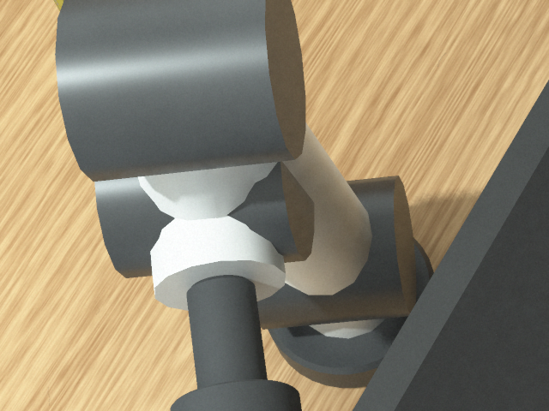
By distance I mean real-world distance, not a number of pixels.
As the crow flies, the spot at pixel (331, 310) to the spot at pixel (186, 387) is 0.18 m.
The spot at pixel (331, 310) appears at a camera distance of 1.51 m.
Of the spot at pixel (491, 262) and the spot at pixel (360, 283), the more distant from the viewpoint is the spot at pixel (360, 283).
The distance between the camera and the spot at pixel (312, 98) comes out to 1.73 m.
Seen from the camera, the spot at pixel (186, 387) lies at a depth of 1.63 m.
